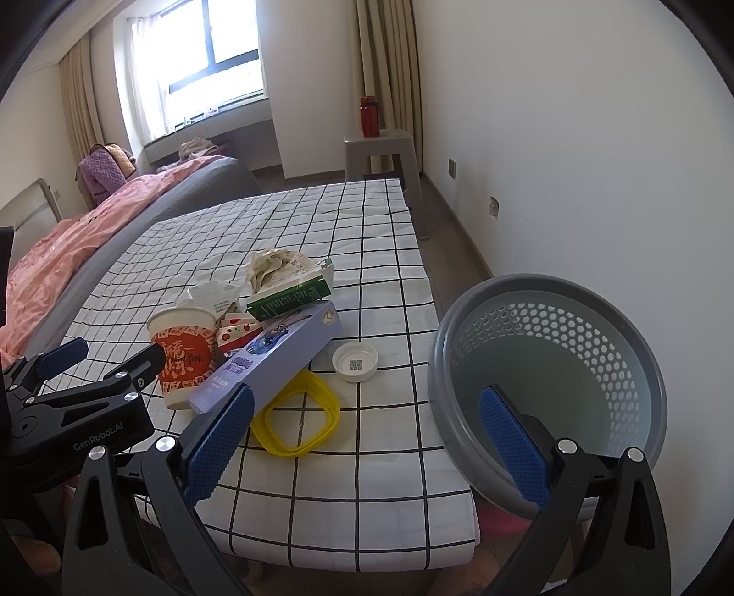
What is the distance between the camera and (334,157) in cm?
187.7

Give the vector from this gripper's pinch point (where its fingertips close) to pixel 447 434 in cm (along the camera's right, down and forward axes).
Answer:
(5.5, 5.2, 4.7)

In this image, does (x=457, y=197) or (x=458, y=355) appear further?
(x=457, y=197)

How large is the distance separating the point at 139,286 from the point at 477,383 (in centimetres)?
60.0

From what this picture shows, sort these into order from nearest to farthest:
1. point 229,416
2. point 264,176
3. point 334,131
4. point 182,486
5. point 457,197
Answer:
1. point 182,486
2. point 229,416
3. point 457,197
4. point 334,131
5. point 264,176

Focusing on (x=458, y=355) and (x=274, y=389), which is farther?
(x=458, y=355)

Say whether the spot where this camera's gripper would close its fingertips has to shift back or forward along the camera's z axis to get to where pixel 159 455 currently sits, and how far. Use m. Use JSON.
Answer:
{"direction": "back", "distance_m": 0.074}

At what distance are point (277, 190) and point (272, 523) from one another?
2.09 meters

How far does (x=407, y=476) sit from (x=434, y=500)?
0.089ft

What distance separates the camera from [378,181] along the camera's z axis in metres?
0.61

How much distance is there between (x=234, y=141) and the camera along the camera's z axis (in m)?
2.03

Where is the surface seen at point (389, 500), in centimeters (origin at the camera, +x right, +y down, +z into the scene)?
(1.5, 13.3, 16.0)

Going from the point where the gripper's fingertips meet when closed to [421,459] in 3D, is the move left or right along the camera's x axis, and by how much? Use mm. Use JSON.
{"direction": "right", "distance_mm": 38}

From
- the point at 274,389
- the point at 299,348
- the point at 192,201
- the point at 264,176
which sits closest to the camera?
the point at 274,389

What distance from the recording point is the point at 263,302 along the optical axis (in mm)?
239

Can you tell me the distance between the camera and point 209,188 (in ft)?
2.90

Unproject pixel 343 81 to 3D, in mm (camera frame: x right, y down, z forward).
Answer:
(-167, -1542, 1465)

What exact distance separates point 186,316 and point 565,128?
2.292 feet

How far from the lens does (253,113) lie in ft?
5.71

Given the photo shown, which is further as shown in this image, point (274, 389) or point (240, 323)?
point (240, 323)

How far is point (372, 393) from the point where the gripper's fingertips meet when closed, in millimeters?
105

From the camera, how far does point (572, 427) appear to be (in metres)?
0.29

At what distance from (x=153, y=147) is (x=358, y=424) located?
9.886 ft

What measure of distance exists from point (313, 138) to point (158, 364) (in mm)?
2093

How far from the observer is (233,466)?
0.18 m

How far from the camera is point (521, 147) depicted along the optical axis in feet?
1.90

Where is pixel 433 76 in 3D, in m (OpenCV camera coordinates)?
(0.357, -1.252, 1.112)
